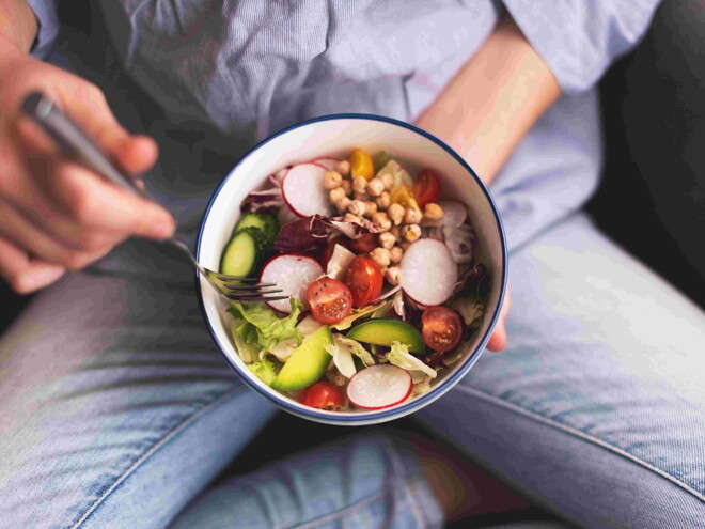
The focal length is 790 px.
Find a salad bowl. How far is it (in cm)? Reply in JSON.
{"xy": [337, 146], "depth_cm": 46.3}
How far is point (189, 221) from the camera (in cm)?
51.4
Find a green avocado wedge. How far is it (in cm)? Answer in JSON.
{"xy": [388, 333], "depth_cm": 42.4}
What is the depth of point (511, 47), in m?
0.503
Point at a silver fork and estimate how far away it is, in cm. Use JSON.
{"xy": [114, 175], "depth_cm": 34.2}
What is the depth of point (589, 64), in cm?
50.8
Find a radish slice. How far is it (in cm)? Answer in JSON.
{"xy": [428, 271], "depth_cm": 44.5}
